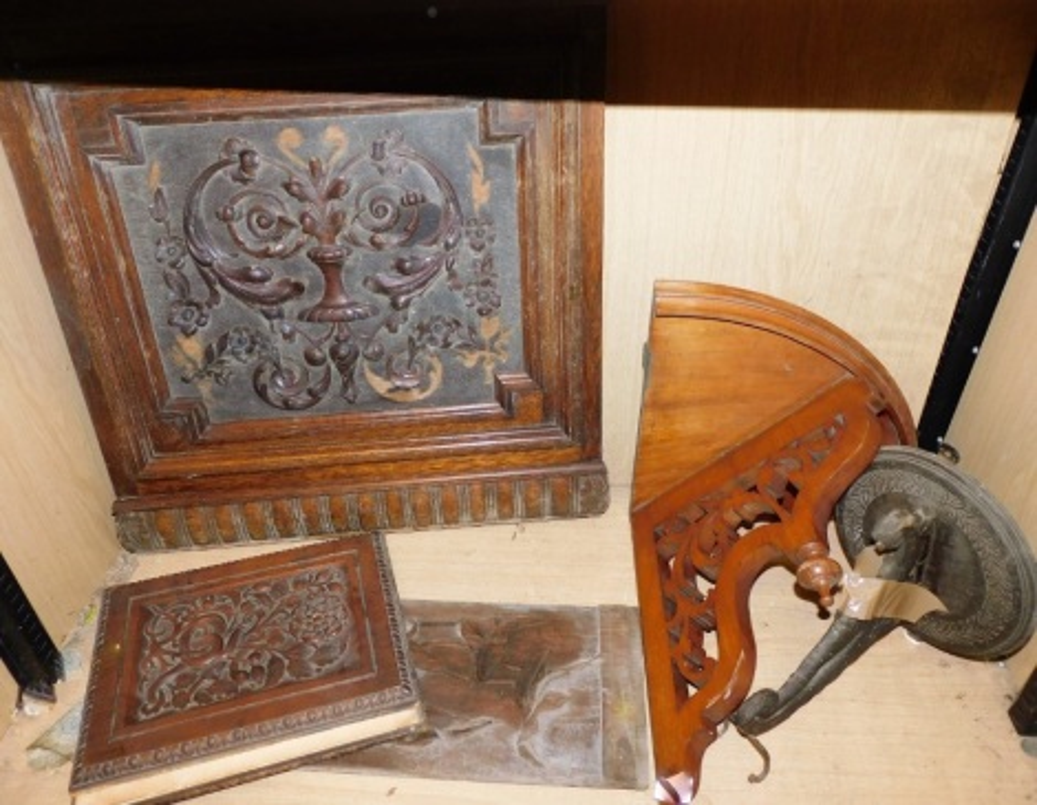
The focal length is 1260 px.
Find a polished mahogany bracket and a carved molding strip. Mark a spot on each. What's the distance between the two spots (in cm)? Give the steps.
Polished mahogany bracket: pixel (738, 490), depth ≈ 87.5 cm
Carved molding strip: pixel (362, 510), depth ≈ 95.3 cm
Gap across the image ≈ 27.0 cm
Depth gap = 95.3 - 87.5 = 7.8 cm
Distance = √(gap across the image² + depth gap²) = √(27.0² + 7.8²) = 28.1 cm
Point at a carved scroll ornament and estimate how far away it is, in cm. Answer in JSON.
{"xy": [327, 270], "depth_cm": 87.8}
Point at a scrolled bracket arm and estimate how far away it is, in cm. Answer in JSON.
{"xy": [738, 561], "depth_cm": 82.3}
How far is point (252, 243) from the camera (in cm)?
86.6
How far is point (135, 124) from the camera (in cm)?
82.5
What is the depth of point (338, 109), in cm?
82.7
